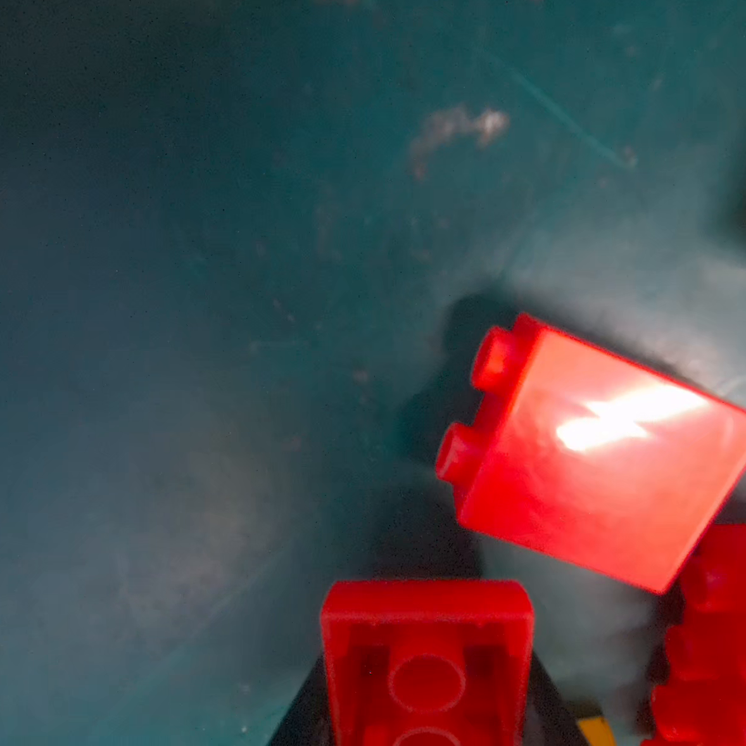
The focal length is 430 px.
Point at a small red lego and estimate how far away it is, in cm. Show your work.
Position in the image: (595, 465)
Edge pixels: (552, 555), (635, 364)
Size in the image = √((635 - 552)² + (555 - 364)²) = 208 px
Actual size ≈ 3.1 cm
Depth = focal length × actual size / size in the image = 430 × 3.1 / 208 = 6.4 cm
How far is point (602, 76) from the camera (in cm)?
6.3
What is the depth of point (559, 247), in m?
0.071
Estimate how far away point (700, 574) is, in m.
0.077
